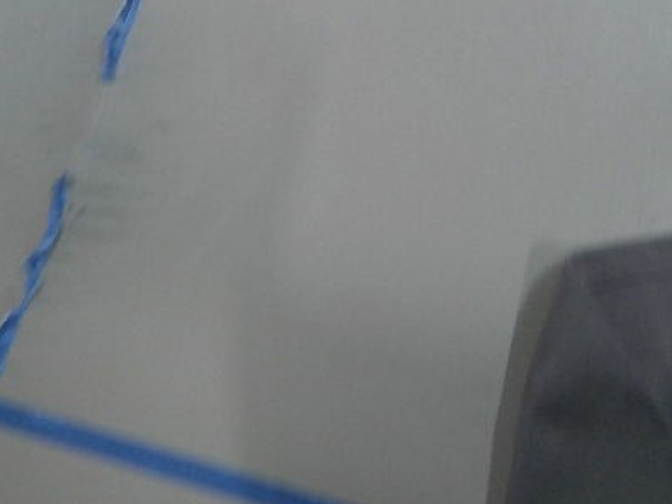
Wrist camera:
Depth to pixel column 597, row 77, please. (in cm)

Roughly 35.1 cm.

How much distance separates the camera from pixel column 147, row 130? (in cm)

Maybe 34.5 cm.

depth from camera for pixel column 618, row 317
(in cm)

It's about 32.5 cm away.

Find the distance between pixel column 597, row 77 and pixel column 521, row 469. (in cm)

Roughly 17.2 cm.

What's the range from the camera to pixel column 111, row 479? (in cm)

It's 31.0 cm away.

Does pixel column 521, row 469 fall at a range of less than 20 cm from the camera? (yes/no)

No.

